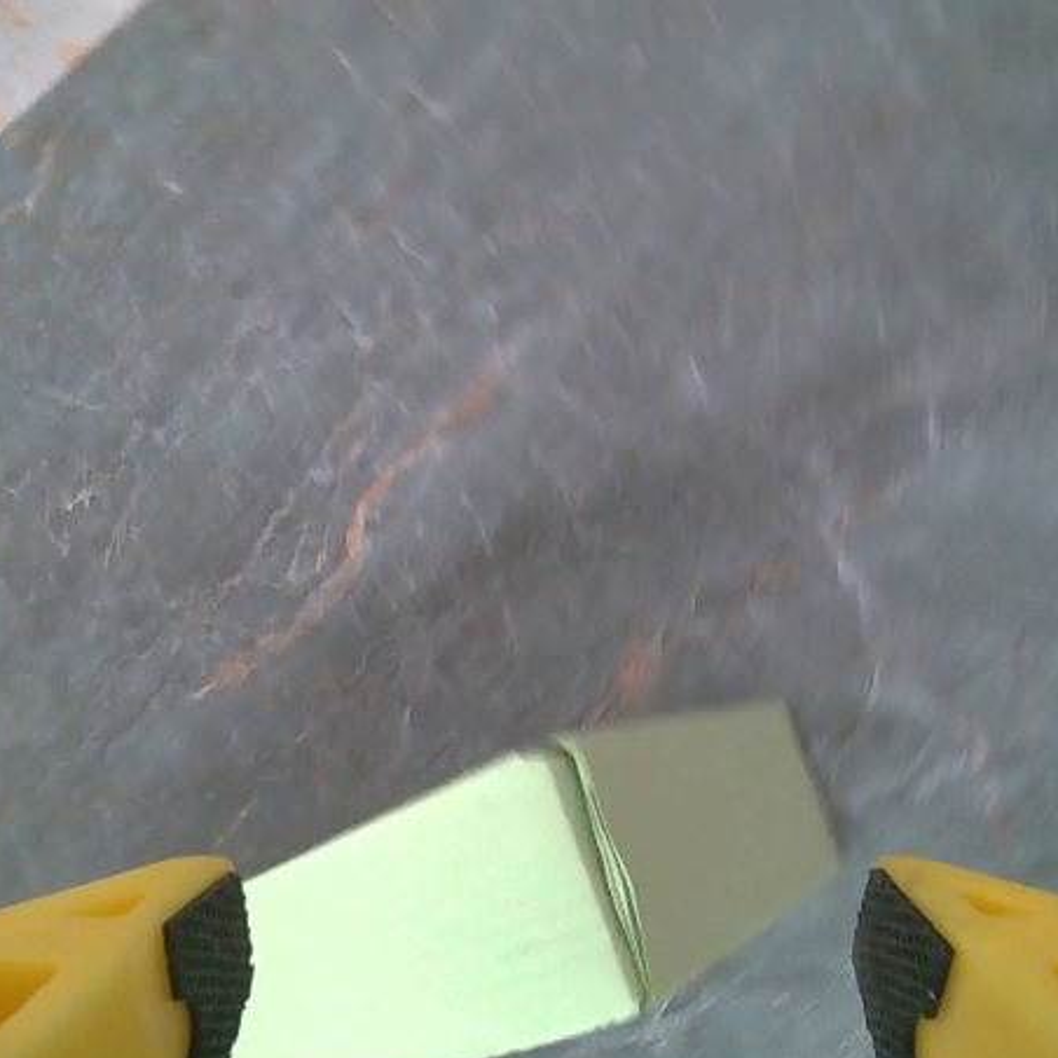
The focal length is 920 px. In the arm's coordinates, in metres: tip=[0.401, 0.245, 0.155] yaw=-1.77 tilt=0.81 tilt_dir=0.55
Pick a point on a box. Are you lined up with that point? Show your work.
Box: pixel (492, 914)
Where the gripper would land if lowered vertically: (909, 759)
Gap right in the image ≈ -0.037 m
Gap up in the image ≈ -0.016 m
Image right, in the arm's axes = (cos(yaw), sin(yaw)) = (cos(-1.77), sin(-1.77)) = (-0.198, -0.980)
Image up, in the arm's axes = (-sin(yaw), cos(yaw)) = (0.980, -0.198)
Move = gap right × image right + gap up × image up = -0.037 × (-0.198, -0.980) + (-0.016) × (0.980, -0.198) = (-0.008, 0.039) m
Target = tip + move = (0.401, 0.245) + (-0.008, 0.039) = (0.393, 0.284) m
Length of the move = √((-0.008)² + 0.039²) = 0.040 m
Lined up (within 0.02 m)? 0.040 ≥ 0.02, so no
